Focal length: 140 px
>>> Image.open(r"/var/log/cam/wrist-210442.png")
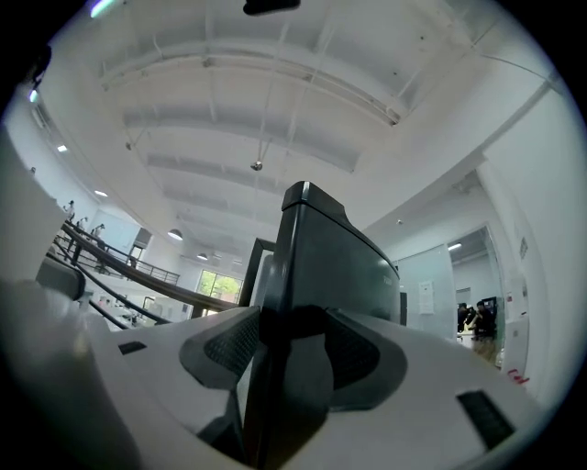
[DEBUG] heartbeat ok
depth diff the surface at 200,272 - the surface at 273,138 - 3.91m.
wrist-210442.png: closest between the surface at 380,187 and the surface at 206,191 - The surface at 380,187.
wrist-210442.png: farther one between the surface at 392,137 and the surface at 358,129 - The surface at 358,129.
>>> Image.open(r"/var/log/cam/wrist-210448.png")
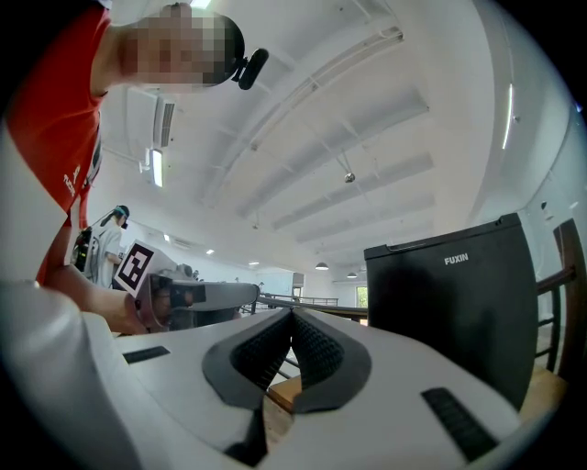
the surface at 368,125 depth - 1.85m.
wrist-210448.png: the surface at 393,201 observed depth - 3.50m.
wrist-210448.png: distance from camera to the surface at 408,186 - 2.91m.
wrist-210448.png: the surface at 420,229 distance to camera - 4.20m.
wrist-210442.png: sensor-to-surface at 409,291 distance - 2.52m.
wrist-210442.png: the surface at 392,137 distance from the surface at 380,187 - 0.83m.
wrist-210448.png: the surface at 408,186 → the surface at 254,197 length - 4.35m.
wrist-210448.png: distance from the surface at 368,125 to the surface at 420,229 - 4.58m.
